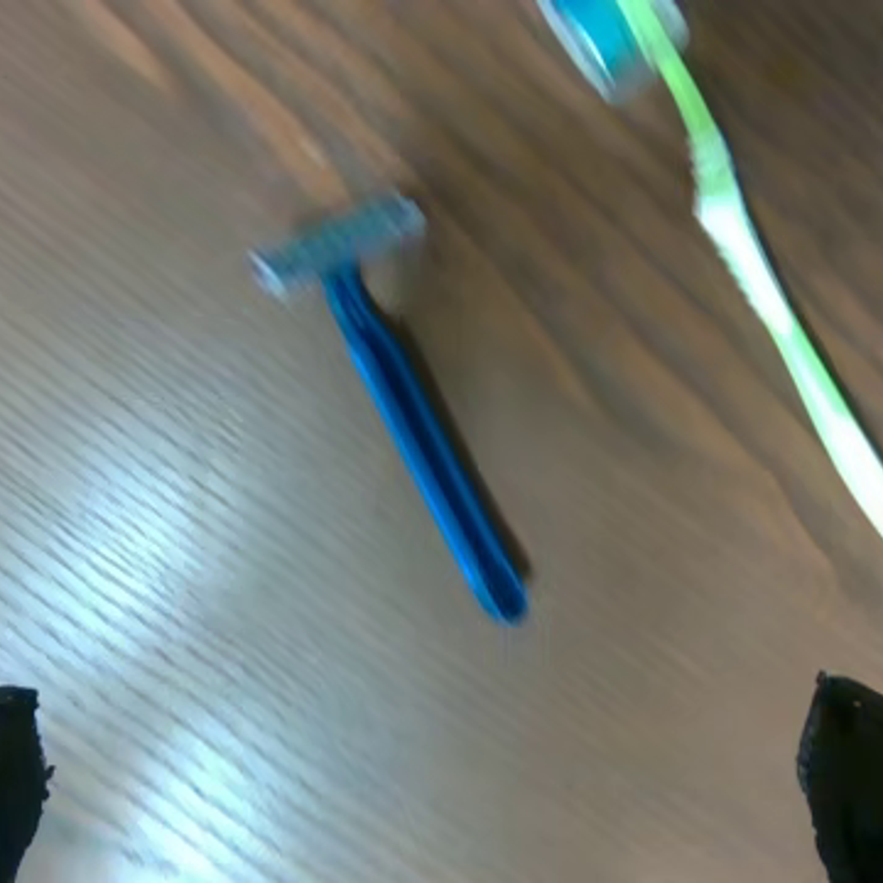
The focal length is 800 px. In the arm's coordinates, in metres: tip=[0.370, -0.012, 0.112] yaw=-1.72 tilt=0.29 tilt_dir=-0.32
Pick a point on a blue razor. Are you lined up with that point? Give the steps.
Blue razor: pixel (327, 253)
Where the gripper would land: (380, 492)
Offset right in the image ≈ -0.013 m
Offset up in the image ≈ 0.063 m
Image right, in the arm's axes = (cos(yaw), sin(yaw)) = (cos(-1.72), sin(-1.72)) = (-0.149, -0.989)
Image up, in the arm's axes = (-sin(yaw), cos(yaw)) = (0.989, -0.149)
Move = offset right · image right + offset up · image up = -0.013 · (-0.149, -0.989) + 0.063 · (0.989, -0.149) = (0.064, 0.003) m
Target = tip + move = (0.370, -0.012) + (0.064, 0.003) = (0.434, -0.009) m
Length of the move = √(0.064² + 0.003²) = 0.064 m
Lined up (within 0.02 m)? 0.064 ≥ 0.02, so no
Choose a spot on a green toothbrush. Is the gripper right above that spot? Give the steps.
Green toothbrush: pixel (854, 467)
Where the gripper would land: (380, 492)
Offset right in the image ≈ 0.129 m
Offset up in the image ≈ 0.008 m
Image right, in the arm's axes = (cos(yaw), sin(yaw)) = (cos(-1.72), sin(-1.72)) = (-0.149, -0.989)
Image up, in the arm's axes = (-sin(yaw), cos(yaw)) = (0.989, -0.149)
Move = offset right · image right + offset up · image up = 0.129 · (-0.149, -0.989) + 0.008 · (0.989, -0.149) = (-0.011, -0.129) m
Target = tip + move = (0.370, -0.012) + (-0.011, -0.129) = (0.359, -0.141) m
Length of the move = √((-0.011)² + (-0.129)²) = 0.129 m
Lined up (within 0.02 m)? 0.129 ≥ 0.02, so no
